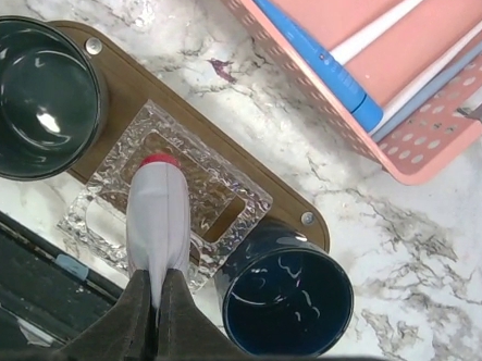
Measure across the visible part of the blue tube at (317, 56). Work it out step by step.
Physical size ≈ 12.0 cm
Endpoints: (271, 2), (376, 123)
Size in the image = √((376 − 271)² + (123 − 2)²) = 160 px
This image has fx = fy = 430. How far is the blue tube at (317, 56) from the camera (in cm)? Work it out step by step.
Depth = focal length × physical size / size in the image = 430 × 12.0 / 160 = 32.2 cm
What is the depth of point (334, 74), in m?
0.31
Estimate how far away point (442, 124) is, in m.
0.31
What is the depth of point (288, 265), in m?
0.36
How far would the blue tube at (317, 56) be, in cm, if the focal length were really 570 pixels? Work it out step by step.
Depth = focal length × physical size / size in the image = 570 × 12.0 / 160 = 42.8 cm
